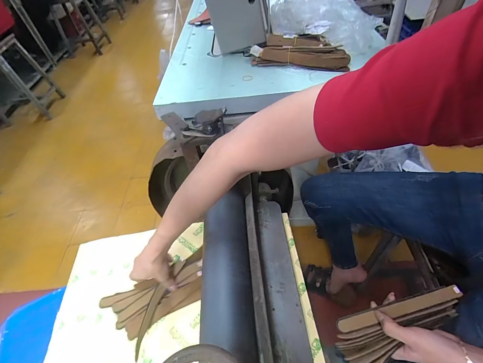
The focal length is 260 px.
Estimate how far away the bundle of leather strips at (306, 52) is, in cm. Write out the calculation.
Edges: (250, 49), (350, 57)
Physical size ~ 23.1 cm
Size in the image = sqrt((350 - 250)**2 + (57 - 49)**2) = 100 px
Distance from the camera = focal length * physical size / size in the image = 260 * 23.1 / 100 = 60.1 cm
